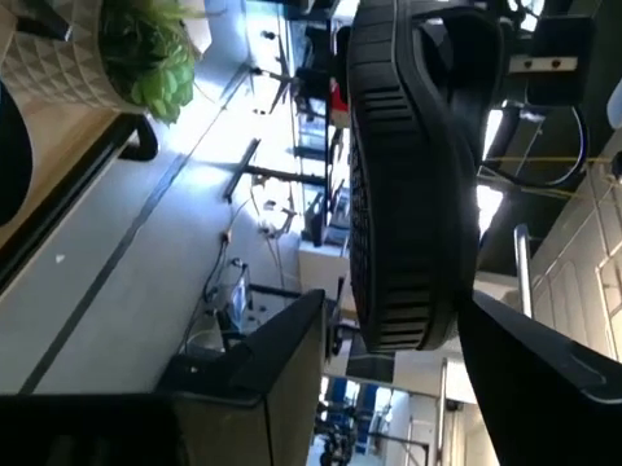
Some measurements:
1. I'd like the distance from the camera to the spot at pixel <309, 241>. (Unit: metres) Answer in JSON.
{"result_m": 4.591}
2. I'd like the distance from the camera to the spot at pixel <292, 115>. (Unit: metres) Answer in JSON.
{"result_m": 3.872}
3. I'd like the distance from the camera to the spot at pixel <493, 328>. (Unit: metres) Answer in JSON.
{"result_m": 0.081}
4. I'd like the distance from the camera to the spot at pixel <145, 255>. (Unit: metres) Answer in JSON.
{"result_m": 2.474}
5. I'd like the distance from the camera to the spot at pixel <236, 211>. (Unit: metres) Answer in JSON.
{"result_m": 3.733}
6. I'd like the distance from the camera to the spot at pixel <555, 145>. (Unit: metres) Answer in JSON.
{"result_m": 3.425}
